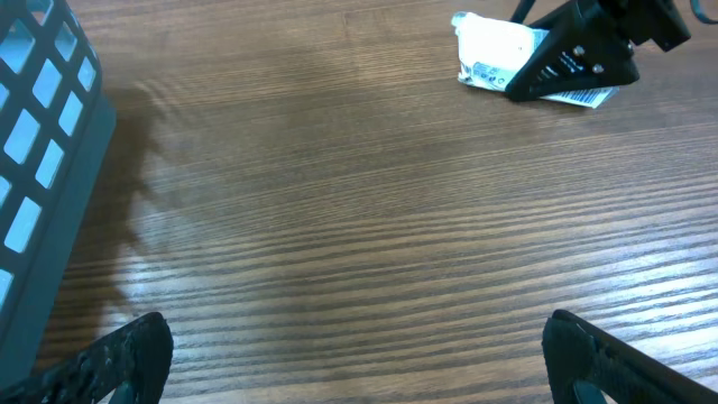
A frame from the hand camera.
the point at (331, 254) depth value: 22.8 centimeters.
the point at (94, 134) depth estimate: 24.5 centimeters.
the point at (200, 369)–the point at (517, 189) distance: 22.7 centimeters.
